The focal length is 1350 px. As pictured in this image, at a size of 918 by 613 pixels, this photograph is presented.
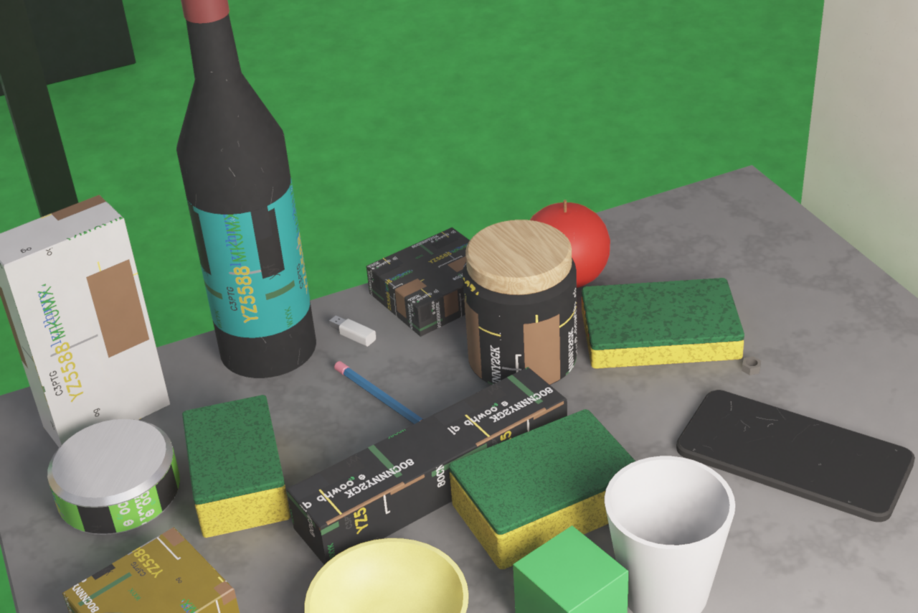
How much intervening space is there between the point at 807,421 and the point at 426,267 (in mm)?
324

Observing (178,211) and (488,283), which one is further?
(178,211)

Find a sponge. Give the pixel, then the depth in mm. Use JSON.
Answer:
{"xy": [234, 466], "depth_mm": 901}

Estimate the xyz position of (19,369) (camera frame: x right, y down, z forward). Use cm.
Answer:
(-78.1, 11.1, 238.9)

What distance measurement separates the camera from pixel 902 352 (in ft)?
3.321

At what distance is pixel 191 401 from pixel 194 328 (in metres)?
1.468

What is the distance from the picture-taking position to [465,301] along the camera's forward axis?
0.982 m

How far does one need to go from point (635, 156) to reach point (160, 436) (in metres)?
2.036

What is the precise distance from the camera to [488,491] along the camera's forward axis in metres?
0.867

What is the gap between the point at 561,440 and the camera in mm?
901

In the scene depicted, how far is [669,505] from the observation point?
2.751 feet

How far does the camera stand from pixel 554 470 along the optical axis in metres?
0.879

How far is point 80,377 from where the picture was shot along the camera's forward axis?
3.117ft

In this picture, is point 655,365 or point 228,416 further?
point 655,365

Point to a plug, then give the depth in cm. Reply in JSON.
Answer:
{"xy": [353, 330], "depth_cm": 105.5}

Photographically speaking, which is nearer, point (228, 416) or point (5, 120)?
point (228, 416)

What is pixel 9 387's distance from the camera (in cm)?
234.9

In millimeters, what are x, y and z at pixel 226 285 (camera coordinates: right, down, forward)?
(-169, -15, 981)

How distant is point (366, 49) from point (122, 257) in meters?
2.457
